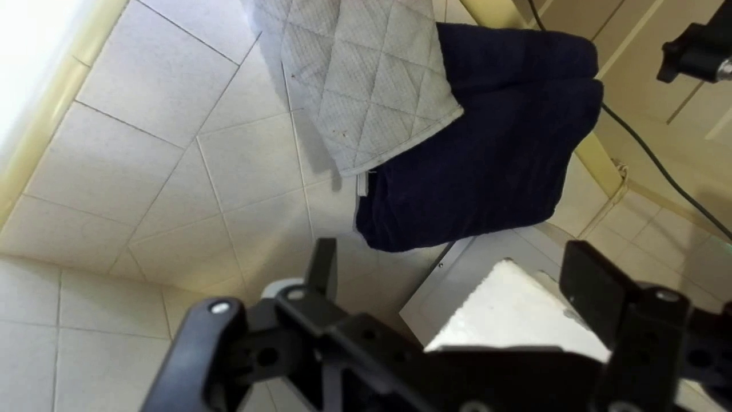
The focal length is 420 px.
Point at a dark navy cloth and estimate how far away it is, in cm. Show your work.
Pixel: (473, 185)
Endpoints: (439, 244), (536, 31)
Span in the image = sqrt((536 - 439)^2 + (244 - 31)^2) = 234 px
Physical span ≈ 30.3 cm
Distance = focal length * physical span / span in the image = 420 * 30.3 / 234 = 54.4 cm
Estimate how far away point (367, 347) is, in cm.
8.7
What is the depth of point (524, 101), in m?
0.505
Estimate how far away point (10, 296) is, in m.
0.385
